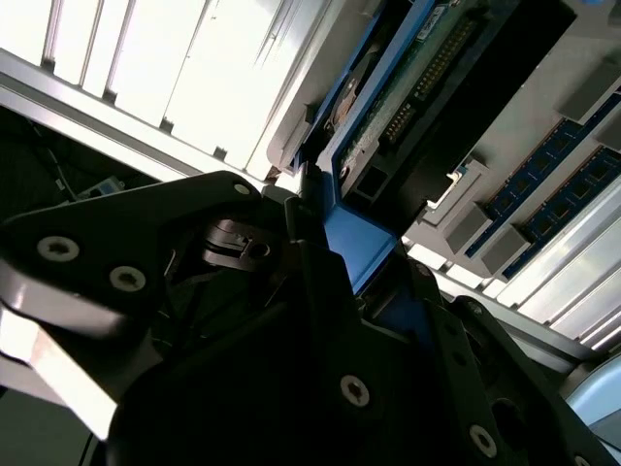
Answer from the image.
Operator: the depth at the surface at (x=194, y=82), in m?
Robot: Approximately 0.248 metres
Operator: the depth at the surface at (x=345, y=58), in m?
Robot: Approximately 0.238 metres
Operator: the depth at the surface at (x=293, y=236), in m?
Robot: Approximately 0.105 metres
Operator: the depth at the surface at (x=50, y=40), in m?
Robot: Approximately 0.236 metres
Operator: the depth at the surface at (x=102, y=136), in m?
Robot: Approximately 0.265 metres
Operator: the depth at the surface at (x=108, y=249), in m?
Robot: Approximately 0.071 metres
